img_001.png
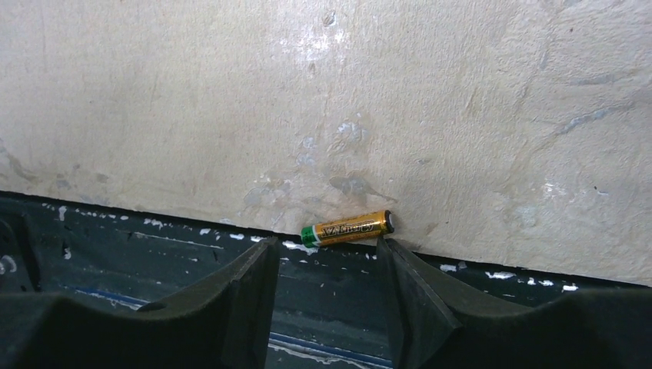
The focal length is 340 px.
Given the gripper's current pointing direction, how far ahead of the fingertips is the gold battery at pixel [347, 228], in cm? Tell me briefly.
0.7 centimetres ahead.

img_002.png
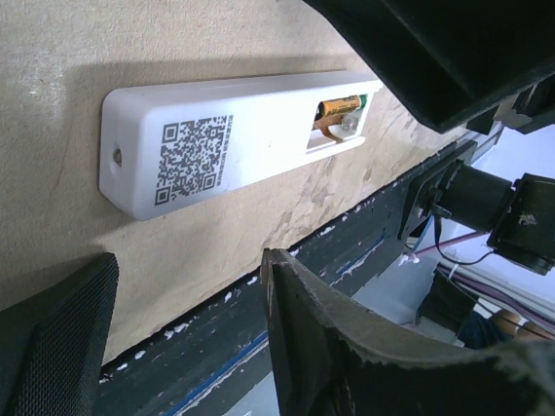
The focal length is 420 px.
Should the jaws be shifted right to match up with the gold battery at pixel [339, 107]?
yes

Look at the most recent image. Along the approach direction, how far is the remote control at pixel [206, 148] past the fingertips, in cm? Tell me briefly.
Roughly 1.4 centimetres.

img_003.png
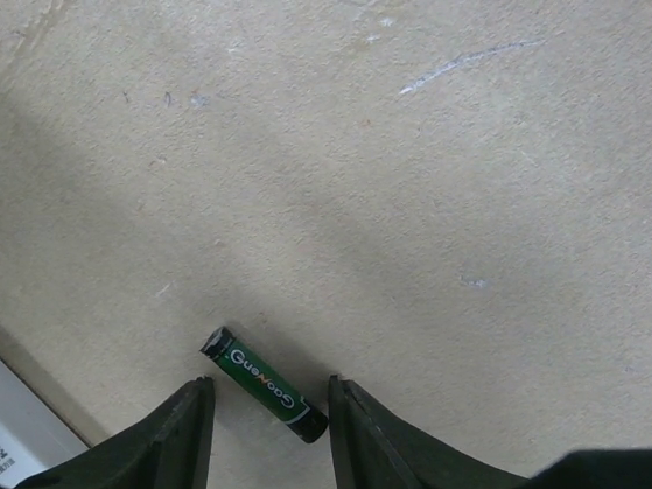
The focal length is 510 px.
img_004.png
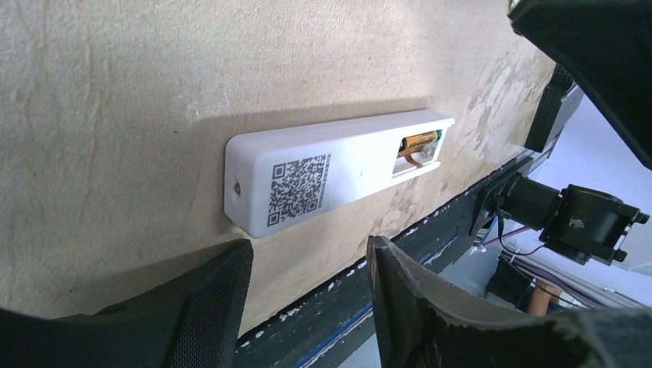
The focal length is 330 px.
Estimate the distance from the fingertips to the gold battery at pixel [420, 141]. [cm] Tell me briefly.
Looks like 8.7 centimetres.

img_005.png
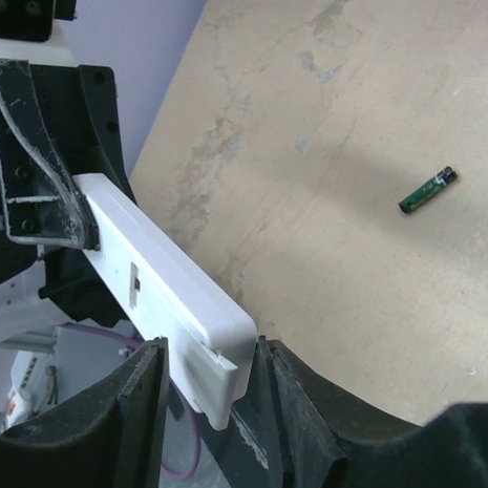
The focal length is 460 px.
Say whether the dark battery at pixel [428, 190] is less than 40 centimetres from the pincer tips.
yes

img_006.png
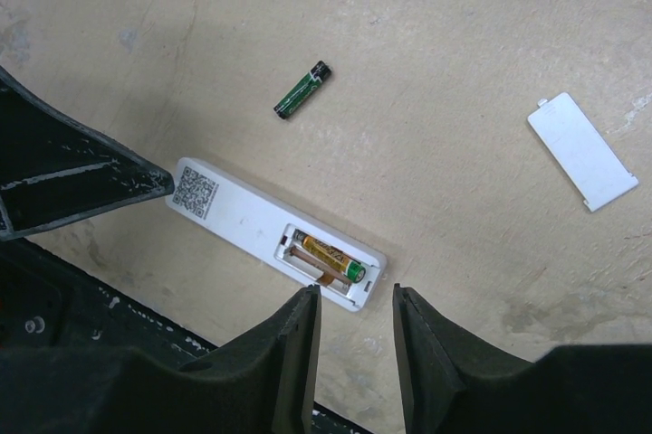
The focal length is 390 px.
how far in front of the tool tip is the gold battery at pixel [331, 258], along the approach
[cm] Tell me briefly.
5.7 centimetres or so.

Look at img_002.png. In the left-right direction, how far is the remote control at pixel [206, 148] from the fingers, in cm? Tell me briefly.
Should be 0.5 centimetres right.

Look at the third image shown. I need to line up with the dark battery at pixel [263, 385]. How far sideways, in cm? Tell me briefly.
Best guess: 0.2 centimetres left.

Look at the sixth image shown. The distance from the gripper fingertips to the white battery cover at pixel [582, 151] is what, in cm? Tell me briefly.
Close to 14.5 centimetres.

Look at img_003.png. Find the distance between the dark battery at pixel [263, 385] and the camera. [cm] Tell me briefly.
Depth: 14.5 centimetres.

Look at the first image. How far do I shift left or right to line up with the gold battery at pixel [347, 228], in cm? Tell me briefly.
0.9 centimetres right, approximately.

